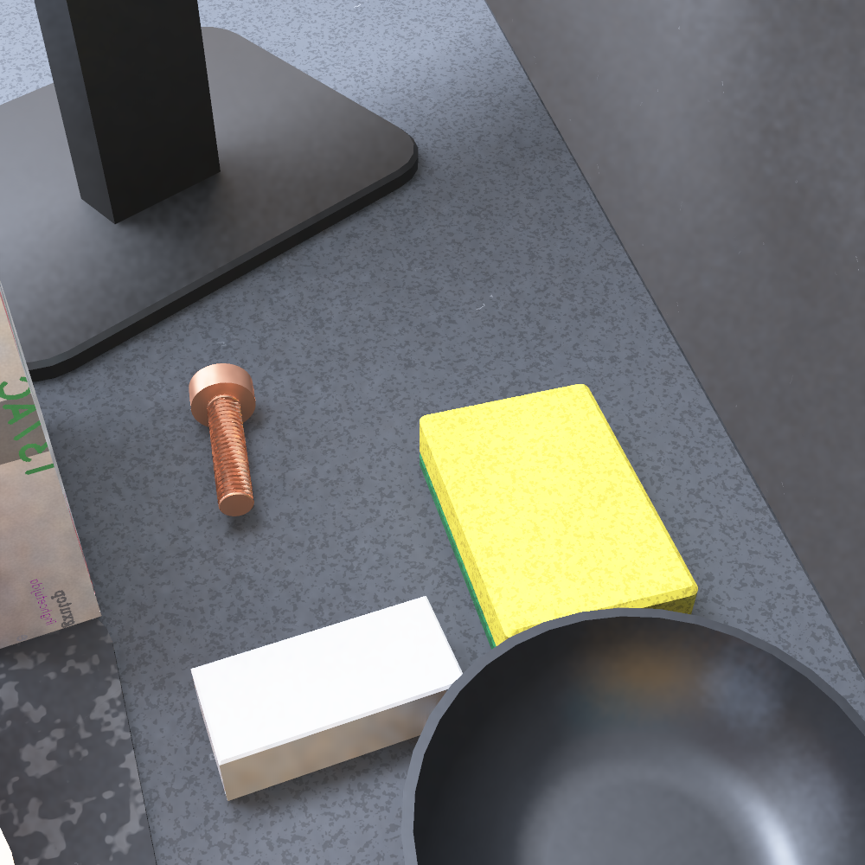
1. What width must the gripper clear to close on the box at (323,695)? Round it.
0.04 m
2. I'm wondering whether the sponge at (547,512) is less wide than 0.15 m. Reply YES or NO.
YES
3. Longest side of the box at (323,695) — how long? Round it.
0.07 m
4. When you look at this photo, can you tell me which of the two, the box at (323,695) or the bolt at (225,419), is positioned farther away from the camera that took it?
The bolt
5. Estimate how far from the lens the sponge at (547,512) is. Round it.
0.38 m
